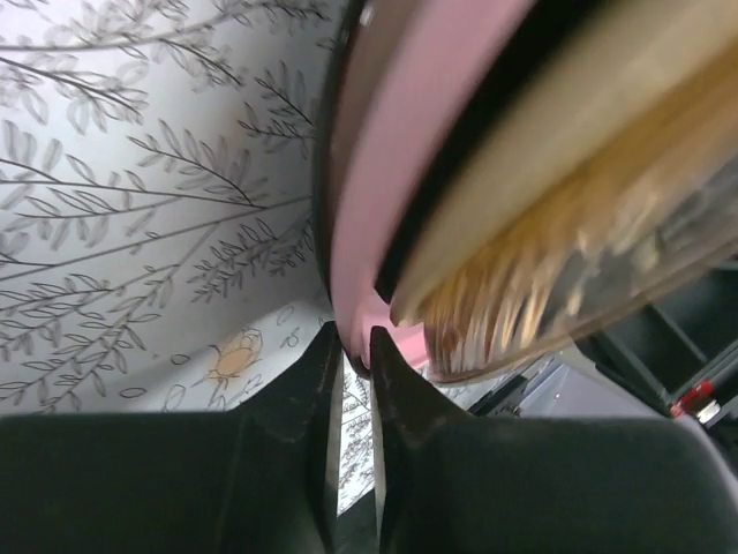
- Say which is more distant from the camera: the surface at (134, 133) or the surface at (148, 455).
- The surface at (134, 133).
- Say which is more distant from the camera: the surface at (361, 414) or the surface at (62, 164).
- The surface at (361, 414).
- Say which is more distant from the camera: the surface at (699, 410) or the surface at (429, 308).
- The surface at (699, 410).
- camera to the surface at (392, 267) distance pls
- ~11cm.
